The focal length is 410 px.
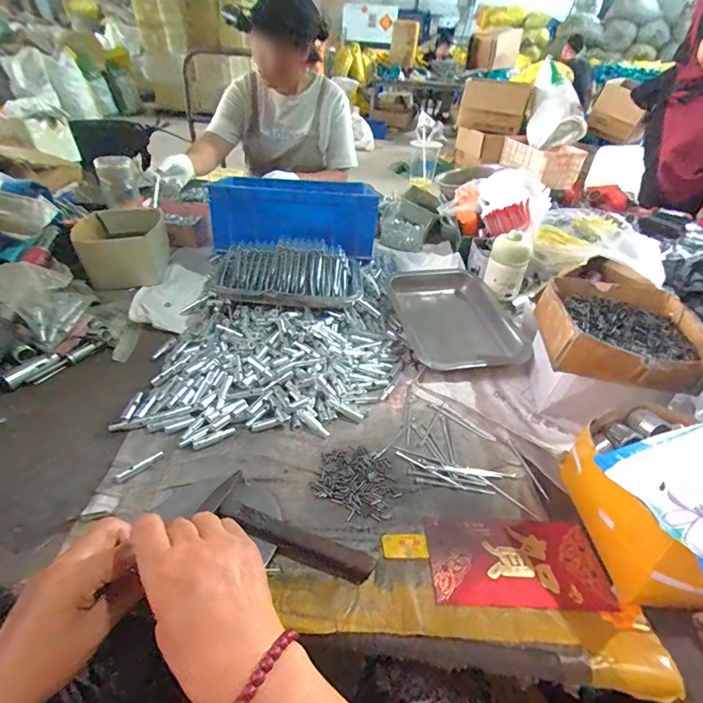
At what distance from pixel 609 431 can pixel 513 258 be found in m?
0.364

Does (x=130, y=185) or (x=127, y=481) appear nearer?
(x=127, y=481)

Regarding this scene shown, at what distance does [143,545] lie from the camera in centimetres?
28.1

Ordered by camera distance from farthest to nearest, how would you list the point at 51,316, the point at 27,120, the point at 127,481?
the point at 27,120 → the point at 51,316 → the point at 127,481

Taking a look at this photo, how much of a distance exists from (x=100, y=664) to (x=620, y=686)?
1.539 ft

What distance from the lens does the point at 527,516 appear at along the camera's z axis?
43.9 cm

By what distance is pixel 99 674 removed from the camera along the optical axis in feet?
1.308

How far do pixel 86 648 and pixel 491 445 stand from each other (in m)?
0.443

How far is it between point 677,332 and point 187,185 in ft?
3.662

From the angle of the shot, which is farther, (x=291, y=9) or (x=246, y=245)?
(x=291, y=9)

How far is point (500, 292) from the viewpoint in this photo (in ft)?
2.457

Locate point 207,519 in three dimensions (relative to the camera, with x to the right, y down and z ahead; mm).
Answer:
(-112, 132, 320)

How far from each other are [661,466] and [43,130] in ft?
3.915

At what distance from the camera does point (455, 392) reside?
0.595 meters

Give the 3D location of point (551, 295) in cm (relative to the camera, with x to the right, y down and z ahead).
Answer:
(26.4, -7.4, 53.9)

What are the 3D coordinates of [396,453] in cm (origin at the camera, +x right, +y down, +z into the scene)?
(5.5, 12.4, 49.7)

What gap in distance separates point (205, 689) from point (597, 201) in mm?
1205

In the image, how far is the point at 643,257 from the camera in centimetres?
73.4

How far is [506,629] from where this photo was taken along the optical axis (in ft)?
1.136

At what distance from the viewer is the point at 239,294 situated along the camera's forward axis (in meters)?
0.655

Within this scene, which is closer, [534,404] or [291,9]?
[534,404]

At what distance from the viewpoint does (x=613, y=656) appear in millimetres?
337

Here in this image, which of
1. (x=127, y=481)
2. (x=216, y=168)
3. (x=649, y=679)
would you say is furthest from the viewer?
(x=216, y=168)
